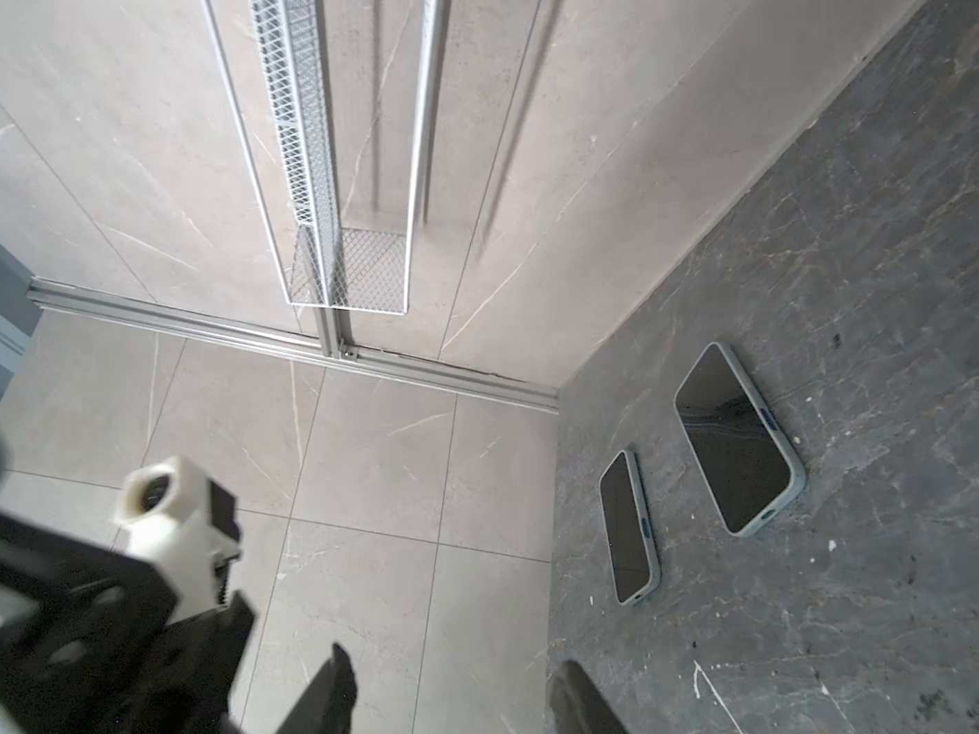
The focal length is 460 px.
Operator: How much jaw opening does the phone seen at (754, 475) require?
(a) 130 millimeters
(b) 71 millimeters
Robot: (b)
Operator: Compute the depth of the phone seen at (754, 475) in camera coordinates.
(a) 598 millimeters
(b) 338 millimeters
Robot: (b)
